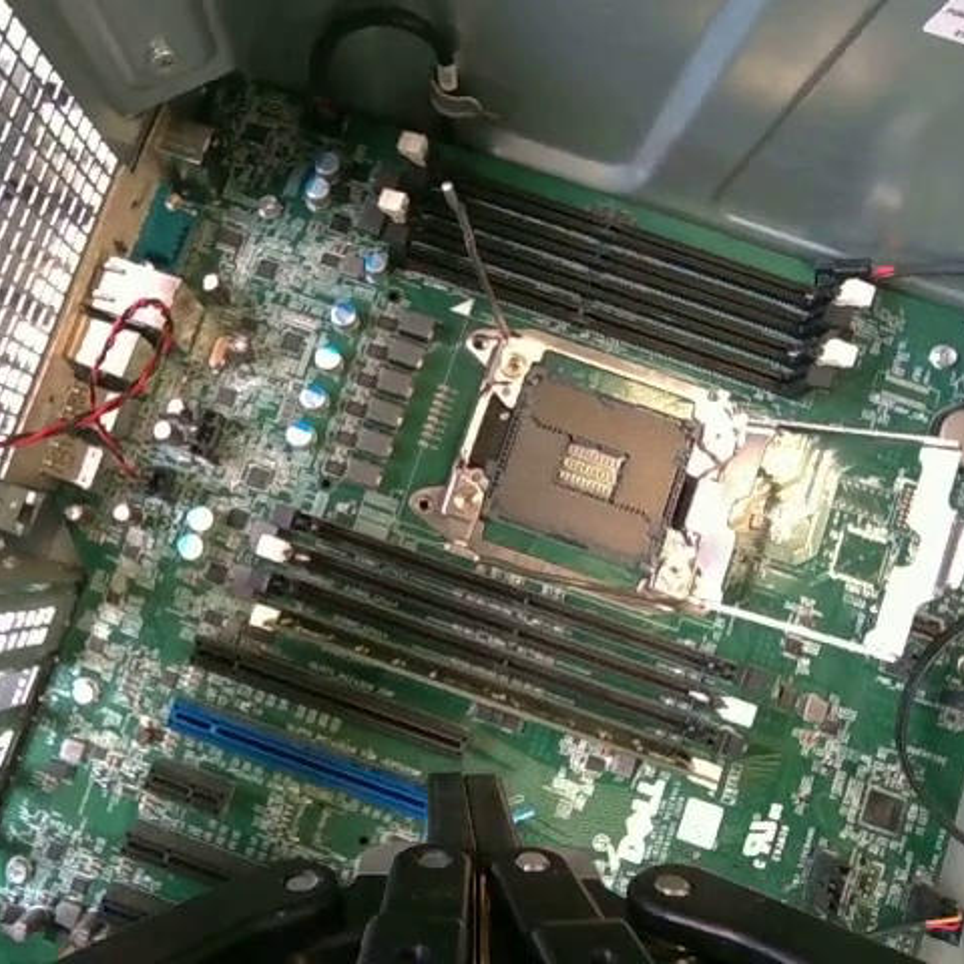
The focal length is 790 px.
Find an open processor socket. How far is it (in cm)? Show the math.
Position in the image: (587, 462)
Endpoints: (669, 608), (726, 393)
Size in the image = √((726 − 669)² + (608 − 393)²) = 222 px
True size ≈ 7.3 cm
Depth = focal length × true size ÷ size in the image = 790 × 7.3 ÷ 222 = 26.0 cm
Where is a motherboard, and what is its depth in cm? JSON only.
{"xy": [878, 543], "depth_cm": 25.5}
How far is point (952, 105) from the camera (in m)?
0.183
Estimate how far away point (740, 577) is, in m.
0.255
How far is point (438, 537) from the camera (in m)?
0.256
